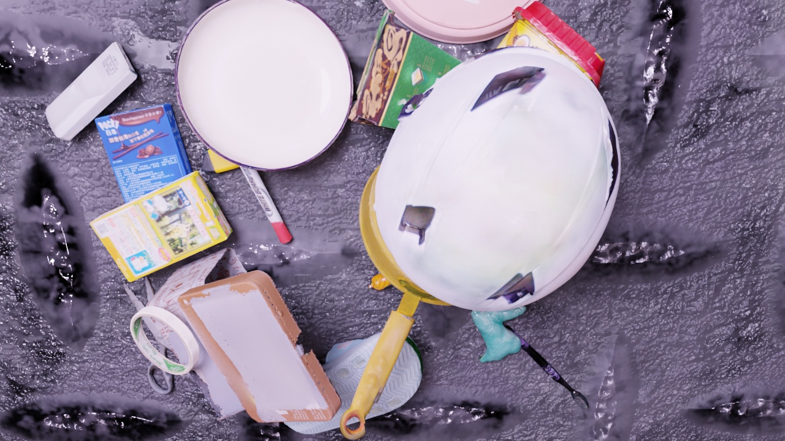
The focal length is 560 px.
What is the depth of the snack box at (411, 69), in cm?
61.1
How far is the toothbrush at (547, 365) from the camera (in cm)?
79.8
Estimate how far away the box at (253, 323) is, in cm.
65.2
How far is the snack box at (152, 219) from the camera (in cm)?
67.7
